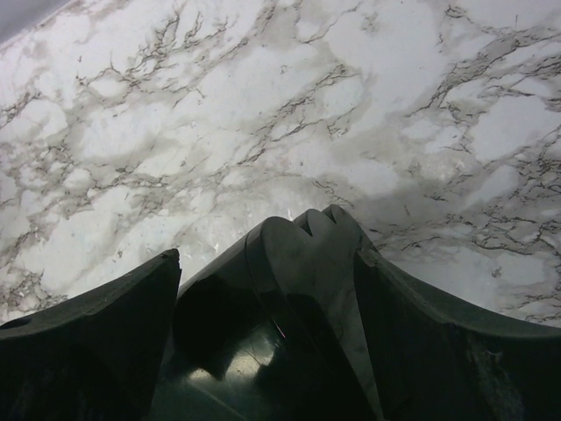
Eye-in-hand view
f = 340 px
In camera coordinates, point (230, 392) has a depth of 0.12m.
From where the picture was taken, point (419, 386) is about 0.08m away.
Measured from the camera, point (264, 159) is 0.31m away.
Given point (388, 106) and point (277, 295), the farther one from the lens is point (388, 106).
